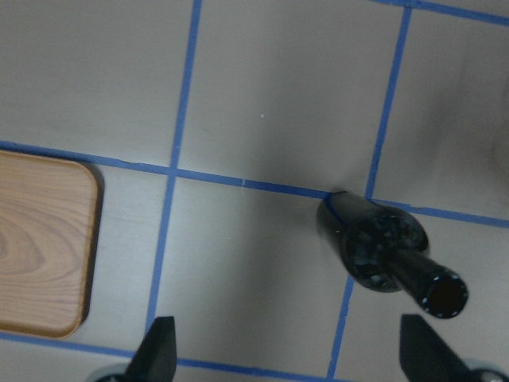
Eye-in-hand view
Forward gap along the approach axis between gripper tips and the wooden tray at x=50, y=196?
=> 290 millimeters
So is the wooden tray left of the fingers, or right of them?
=> Left
